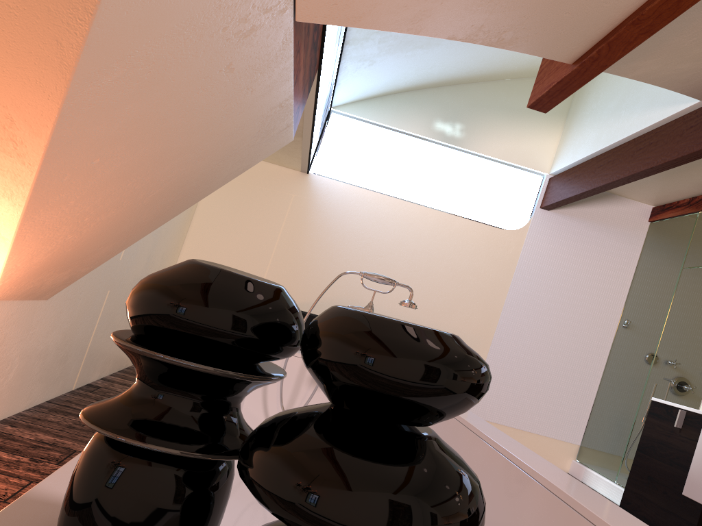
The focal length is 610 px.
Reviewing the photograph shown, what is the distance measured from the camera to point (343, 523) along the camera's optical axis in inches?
12.1

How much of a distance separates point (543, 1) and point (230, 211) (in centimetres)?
370

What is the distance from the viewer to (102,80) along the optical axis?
1.29 metres

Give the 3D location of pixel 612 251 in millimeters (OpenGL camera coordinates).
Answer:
(2361, 328, -5484)

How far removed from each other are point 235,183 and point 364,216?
1.14 metres

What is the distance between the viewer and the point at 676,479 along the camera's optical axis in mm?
2081

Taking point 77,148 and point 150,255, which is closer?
point 77,148

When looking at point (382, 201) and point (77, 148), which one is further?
point (382, 201)

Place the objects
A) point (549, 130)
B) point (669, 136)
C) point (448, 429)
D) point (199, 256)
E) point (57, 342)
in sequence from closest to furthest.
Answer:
point (448, 429), point (57, 342), point (669, 136), point (199, 256), point (549, 130)

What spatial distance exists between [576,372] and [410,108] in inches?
109

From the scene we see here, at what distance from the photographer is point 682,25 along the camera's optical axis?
2261 mm

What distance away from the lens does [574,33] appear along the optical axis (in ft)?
7.18

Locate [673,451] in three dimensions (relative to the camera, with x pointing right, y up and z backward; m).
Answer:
(1.13, -0.58, -2.14)

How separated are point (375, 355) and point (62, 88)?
1183 millimetres

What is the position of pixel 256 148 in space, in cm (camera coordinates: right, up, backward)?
(-40, 58, -255)

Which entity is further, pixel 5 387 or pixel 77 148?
pixel 5 387

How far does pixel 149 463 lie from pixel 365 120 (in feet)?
17.2

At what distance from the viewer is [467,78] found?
5.31 m

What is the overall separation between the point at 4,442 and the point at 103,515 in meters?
2.42

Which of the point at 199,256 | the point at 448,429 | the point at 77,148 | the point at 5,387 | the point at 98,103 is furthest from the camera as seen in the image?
the point at 199,256

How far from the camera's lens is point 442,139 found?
212 inches

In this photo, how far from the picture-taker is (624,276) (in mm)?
5490

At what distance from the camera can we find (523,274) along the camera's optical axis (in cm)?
540
